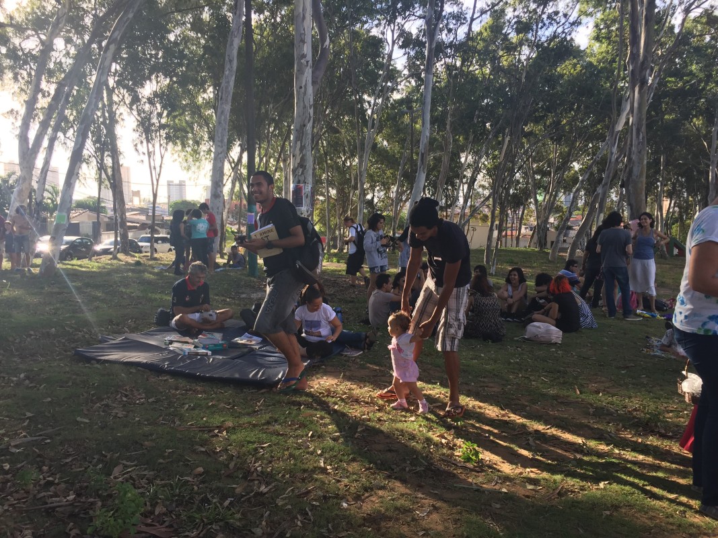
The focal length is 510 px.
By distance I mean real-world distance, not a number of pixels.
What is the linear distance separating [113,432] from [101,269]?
12.3 metres

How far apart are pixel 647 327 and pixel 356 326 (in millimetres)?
5039

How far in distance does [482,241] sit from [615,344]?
4191 centimetres

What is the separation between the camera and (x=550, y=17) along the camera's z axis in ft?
61.6

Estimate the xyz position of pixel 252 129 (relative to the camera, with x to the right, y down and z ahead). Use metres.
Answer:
(-2.70, -3.55, 13.06)

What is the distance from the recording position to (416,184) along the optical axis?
1531 cm

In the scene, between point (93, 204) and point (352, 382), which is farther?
point (93, 204)

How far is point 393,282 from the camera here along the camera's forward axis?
27.4 feet

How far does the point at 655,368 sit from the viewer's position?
20.8 ft

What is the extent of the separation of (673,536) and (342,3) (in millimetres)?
20761

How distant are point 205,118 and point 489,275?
17.8 meters

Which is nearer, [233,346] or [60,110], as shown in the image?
[233,346]

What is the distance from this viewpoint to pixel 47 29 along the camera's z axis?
61.6 feet

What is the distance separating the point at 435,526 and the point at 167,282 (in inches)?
415

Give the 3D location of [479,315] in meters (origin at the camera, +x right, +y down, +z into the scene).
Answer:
(1.82, 0.70, 7.75)

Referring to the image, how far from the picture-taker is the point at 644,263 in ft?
31.6

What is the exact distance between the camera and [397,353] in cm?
455

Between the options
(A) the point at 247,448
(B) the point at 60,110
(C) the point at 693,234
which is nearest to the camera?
(C) the point at 693,234

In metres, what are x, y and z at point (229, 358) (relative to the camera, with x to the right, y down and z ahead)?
(-1.52, 1.04, 6.00)

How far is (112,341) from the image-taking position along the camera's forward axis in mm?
6531

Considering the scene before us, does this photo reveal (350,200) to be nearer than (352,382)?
No

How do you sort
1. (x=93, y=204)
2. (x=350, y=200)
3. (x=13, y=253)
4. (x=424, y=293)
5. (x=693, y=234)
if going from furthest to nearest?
1. (x=93, y=204)
2. (x=350, y=200)
3. (x=13, y=253)
4. (x=424, y=293)
5. (x=693, y=234)

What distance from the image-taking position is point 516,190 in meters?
38.1
